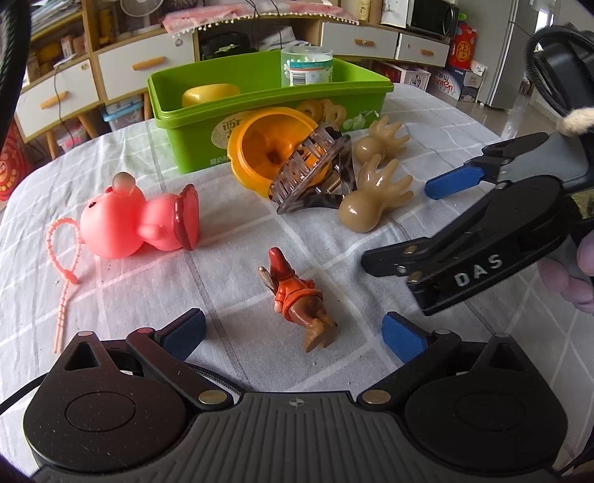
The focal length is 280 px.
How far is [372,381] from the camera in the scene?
128 mm

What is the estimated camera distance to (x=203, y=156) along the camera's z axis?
22.2 cm

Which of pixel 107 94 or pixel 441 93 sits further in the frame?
pixel 441 93

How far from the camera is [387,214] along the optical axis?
20.3 centimetres

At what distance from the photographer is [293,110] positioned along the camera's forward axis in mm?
214

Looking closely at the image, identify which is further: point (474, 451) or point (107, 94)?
point (107, 94)

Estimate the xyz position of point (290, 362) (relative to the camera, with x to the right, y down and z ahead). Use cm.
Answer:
(-0.2, 5.7, 13.6)

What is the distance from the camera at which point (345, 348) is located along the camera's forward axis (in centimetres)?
14.1

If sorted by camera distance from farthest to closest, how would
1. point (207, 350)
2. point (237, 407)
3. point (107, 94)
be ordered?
1. point (107, 94)
2. point (207, 350)
3. point (237, 407)

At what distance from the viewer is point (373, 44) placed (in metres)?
1.040

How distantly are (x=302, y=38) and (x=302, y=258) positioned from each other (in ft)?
4.206

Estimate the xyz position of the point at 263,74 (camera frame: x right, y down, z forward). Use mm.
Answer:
(-48, -270, 361)

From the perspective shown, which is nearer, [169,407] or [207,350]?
[169,407]

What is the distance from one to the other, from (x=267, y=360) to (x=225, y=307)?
40 mm

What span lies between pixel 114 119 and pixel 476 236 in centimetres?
119.5

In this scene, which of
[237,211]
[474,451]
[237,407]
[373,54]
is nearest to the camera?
[474,451]

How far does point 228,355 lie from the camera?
137mm

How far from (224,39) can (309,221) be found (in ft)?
3.284

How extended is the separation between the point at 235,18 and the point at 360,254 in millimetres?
1058

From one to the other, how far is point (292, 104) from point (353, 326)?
0.629 feet

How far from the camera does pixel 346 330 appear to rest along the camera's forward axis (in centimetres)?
14.8

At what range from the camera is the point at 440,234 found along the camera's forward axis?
0.122 meters

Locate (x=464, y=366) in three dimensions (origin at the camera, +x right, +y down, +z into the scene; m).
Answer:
(0.060, 0.041, 0.079)
